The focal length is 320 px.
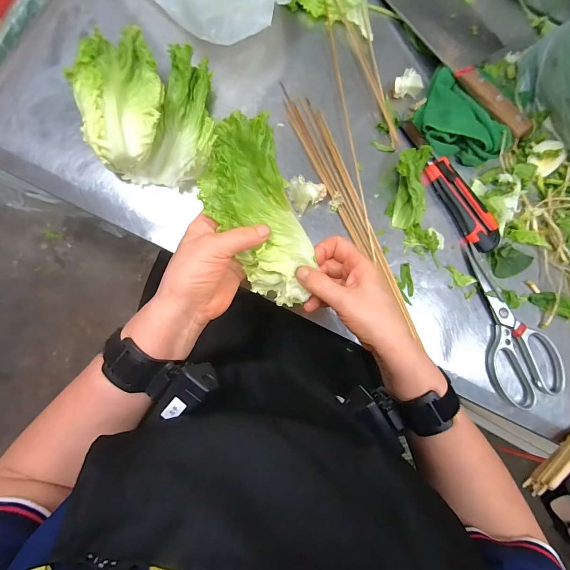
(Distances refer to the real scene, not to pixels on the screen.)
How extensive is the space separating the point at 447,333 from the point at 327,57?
1.374 feet

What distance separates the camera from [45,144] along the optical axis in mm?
389

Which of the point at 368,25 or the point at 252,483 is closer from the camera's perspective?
the point at 252,483

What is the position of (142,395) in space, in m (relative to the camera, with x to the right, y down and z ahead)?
(-0.122, 0.095, 0.272)

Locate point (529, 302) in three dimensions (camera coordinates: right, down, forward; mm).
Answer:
(341, 24, 443)

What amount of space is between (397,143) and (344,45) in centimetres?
16.4

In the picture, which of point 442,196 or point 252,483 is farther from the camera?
point 442,196

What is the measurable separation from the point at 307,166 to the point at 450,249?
0.228 m

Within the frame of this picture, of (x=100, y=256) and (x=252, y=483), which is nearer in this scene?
(x=252, y=483)

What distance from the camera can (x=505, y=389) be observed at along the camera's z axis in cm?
41.5

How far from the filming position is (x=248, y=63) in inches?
18.50

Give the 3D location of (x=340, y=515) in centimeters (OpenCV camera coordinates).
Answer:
(3.4, 14.0, 19.2)

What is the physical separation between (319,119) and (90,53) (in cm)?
28.3

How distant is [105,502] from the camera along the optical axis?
17.5 cm

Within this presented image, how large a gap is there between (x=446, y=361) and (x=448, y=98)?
0.362 m

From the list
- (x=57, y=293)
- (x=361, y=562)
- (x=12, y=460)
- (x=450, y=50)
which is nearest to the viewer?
(x=361, y=562)

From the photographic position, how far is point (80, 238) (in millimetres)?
1027

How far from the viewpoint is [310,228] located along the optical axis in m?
0.418

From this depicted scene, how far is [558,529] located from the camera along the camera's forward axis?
39.82 inches

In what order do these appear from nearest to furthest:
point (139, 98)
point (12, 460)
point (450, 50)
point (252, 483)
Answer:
point (252, 483), point (12, 460), point (139, 98), point (450, 50)

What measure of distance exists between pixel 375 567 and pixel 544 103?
1.861ft

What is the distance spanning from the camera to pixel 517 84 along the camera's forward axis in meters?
0.471

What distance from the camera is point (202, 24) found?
0.391m
